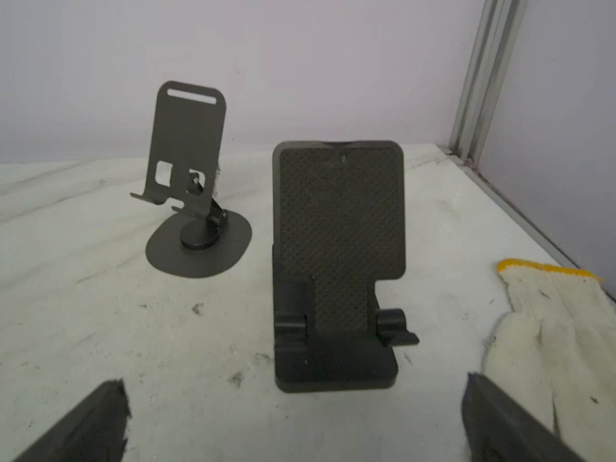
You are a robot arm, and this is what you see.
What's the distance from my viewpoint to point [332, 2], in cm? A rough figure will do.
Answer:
37 cm.
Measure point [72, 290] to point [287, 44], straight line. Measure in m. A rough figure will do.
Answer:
0.31 m.
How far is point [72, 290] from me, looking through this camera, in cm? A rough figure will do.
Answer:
25 cm.
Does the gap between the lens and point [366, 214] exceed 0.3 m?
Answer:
No.
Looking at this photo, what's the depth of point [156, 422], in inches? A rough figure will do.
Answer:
7 in.
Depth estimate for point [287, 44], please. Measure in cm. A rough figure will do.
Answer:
39 cm.
